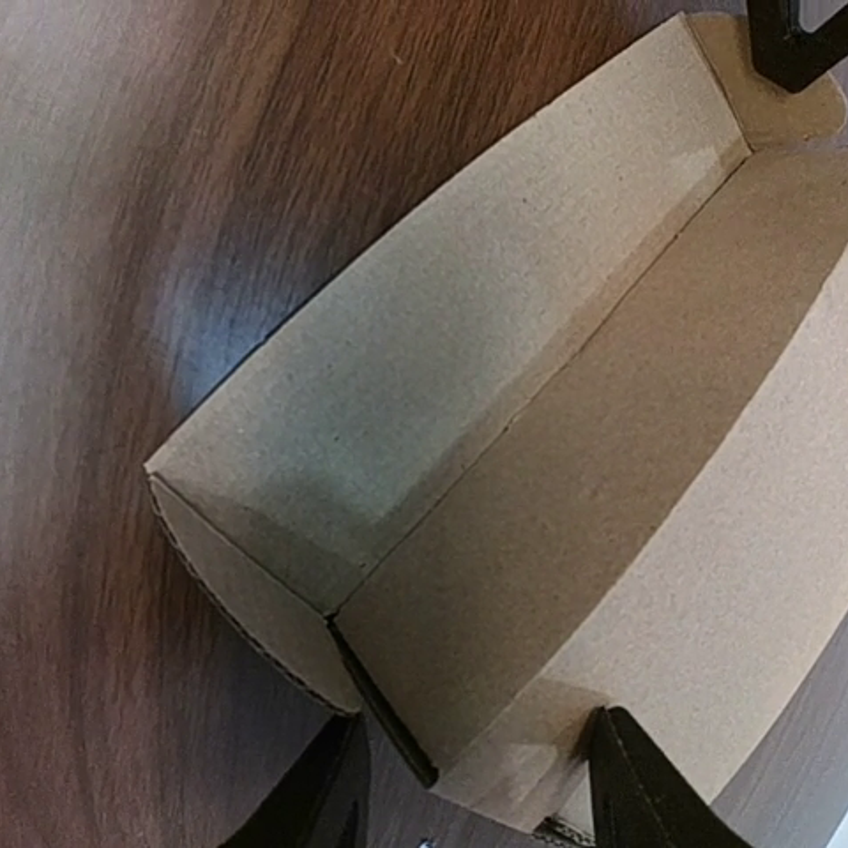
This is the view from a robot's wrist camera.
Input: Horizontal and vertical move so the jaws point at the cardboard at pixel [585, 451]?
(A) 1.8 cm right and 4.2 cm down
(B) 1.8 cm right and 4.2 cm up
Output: (B) 1.8 cm right and 4.2 cm up
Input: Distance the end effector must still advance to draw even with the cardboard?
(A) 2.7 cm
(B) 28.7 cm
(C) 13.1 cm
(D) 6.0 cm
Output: (A) 2.7 cm
